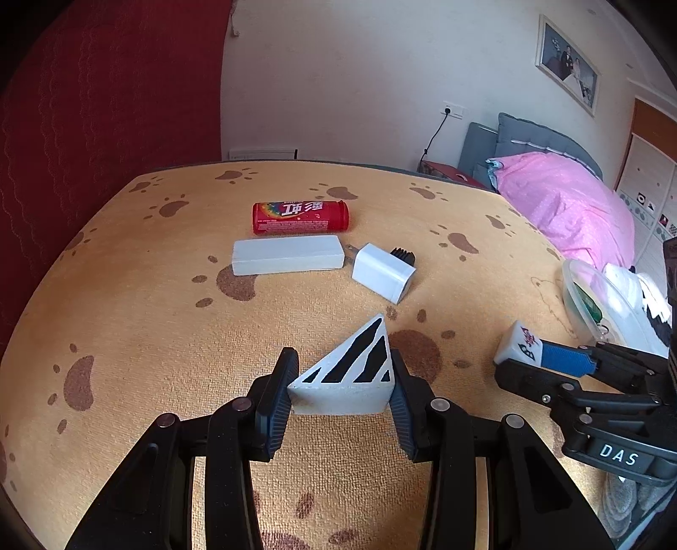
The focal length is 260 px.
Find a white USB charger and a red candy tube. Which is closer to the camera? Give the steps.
White USB charger: at (383, 273), depth ≈ 18.6 cm
Red candy tube: at (301, 217), depth ≈ 23.1 cm
Depths: 18.6 < 23.1
Closer: white USB charger
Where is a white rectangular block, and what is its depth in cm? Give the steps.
Location: (288, 255)
Edge pixels: (231, 258), (343, 250)
Apparent span = √((343 − 231)² + (258 − 250)²) = 112 px
Physical span ≈ 9.1 cm
Depth = focal length × physical span ÷ apparent span = 260 × 9.1 ÷ 112 = 21.1 cm
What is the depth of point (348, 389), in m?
0.094
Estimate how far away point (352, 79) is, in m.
1.114
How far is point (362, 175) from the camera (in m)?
0.393
